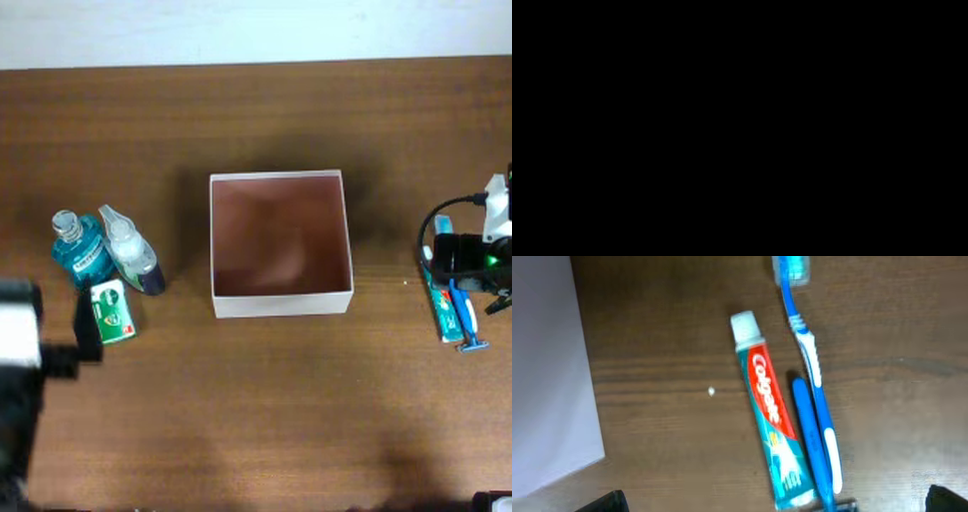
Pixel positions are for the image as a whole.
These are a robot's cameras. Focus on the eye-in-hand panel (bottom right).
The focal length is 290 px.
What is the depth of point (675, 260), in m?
0.21
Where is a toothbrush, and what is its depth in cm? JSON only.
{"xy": [809, 358], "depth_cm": 20.0}
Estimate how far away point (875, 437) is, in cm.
21.3
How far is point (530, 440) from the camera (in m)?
0.17
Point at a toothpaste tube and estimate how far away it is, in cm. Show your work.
Pixel: (769, 420)
Opposite edges: (734, 314), (798, 506)
Size in the image = sqrt((798 - 734)^2 + (506 - 314)^2) = 202 px
Real size: about 14.5 cm
Depth = focal length * real size / size in the image = 290 * 14.5 / 202 = 20.8 cm
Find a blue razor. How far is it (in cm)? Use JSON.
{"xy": [817, 474], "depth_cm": 20.8}
